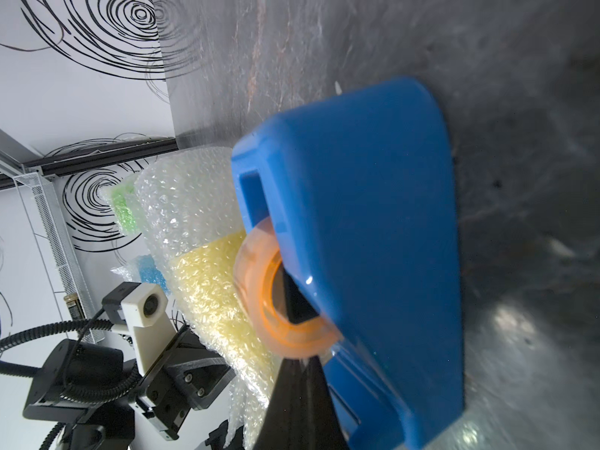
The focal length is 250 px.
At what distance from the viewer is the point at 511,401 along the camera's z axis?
0.078m

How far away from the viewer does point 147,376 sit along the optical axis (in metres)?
0.247

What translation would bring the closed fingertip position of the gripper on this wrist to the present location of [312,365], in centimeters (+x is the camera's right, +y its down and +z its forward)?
(0.4, -0.6, -1.1)

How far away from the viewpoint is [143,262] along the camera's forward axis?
1.591 ft

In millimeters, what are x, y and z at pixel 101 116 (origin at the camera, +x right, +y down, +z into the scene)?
(-536, -274, 677)

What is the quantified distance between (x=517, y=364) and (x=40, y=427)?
1.018 meters

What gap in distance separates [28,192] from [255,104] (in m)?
0.877

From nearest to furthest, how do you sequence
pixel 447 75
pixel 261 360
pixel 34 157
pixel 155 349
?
pixel 447 75, pixel 261 360, pixel 155 349, pixel 34 157

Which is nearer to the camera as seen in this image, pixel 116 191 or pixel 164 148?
pixel 116 191

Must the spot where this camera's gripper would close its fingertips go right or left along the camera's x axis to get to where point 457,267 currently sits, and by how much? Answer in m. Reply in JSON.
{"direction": "right", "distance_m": 0.048}

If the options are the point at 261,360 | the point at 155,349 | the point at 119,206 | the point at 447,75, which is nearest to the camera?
the point at 447,75

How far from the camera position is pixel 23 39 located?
443 millimetres

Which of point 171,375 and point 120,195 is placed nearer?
point 171,375

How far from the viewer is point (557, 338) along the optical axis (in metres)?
0.062

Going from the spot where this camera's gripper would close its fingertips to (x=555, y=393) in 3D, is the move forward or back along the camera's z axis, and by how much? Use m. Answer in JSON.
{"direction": "back", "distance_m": 0.029}

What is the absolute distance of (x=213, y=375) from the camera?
0.266m

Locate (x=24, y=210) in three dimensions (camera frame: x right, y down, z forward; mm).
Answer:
(-753, -37, 685)

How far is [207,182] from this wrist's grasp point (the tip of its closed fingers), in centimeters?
16.0

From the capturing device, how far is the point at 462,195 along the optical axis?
7.1cm

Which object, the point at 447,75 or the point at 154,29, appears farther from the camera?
the point at 154,29

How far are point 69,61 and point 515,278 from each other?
0.760m

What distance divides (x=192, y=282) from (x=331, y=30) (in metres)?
0.184

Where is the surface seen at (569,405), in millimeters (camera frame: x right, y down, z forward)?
(69, 43, 64)

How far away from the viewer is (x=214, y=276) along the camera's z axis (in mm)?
202

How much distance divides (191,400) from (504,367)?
0.947ft

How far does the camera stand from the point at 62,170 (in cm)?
74.1
